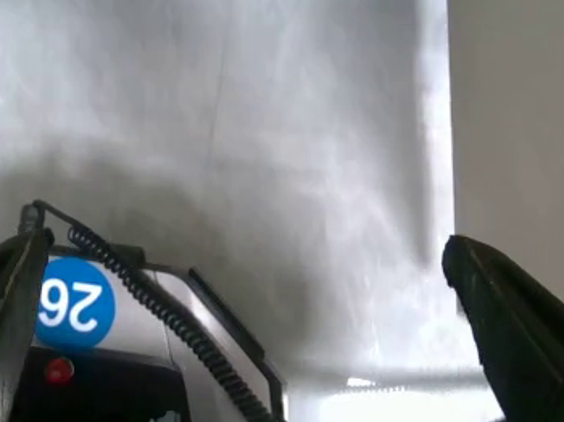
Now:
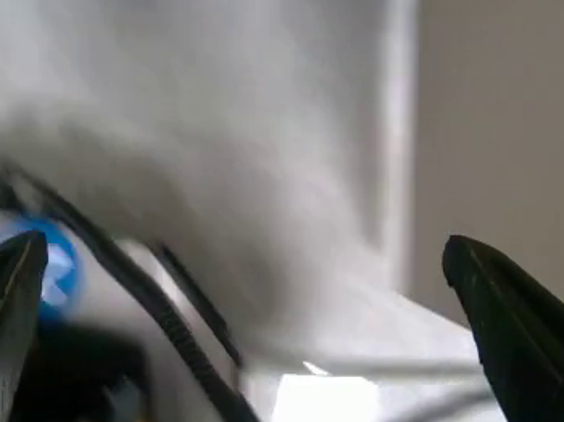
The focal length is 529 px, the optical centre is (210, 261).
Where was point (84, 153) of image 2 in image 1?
[121, 187]
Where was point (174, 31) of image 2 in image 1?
[202, 61]
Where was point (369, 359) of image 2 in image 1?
[420, 375]
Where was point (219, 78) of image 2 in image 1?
[250, 104]
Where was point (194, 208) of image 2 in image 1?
[232, 234]
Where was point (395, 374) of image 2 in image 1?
[446, 389]
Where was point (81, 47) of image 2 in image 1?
[112, 84]
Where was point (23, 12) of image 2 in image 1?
[55, 54]
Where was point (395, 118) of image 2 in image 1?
[429, 131]
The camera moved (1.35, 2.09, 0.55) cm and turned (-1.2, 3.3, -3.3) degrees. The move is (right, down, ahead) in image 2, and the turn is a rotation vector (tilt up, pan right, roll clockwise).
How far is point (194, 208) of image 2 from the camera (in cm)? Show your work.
In image 1: (232, 234)
Lens distortion: small
Without the rotation = (232, 234) rotated by (1.2, -3.3, 3.3) degrees = (203, 223)
Disparity in y = 223 - 208 = 15 px
Pixels from centre = 223 - 261 = -38 px
Depth = (focal length * move down - pixels from centre * move ahead) / disparity = (529 * 2.09 - (-38) * 0.55) / 15 = (1105.61 - (-20.9)) / 15 = 1126.51 / 15 = 75.1 cm
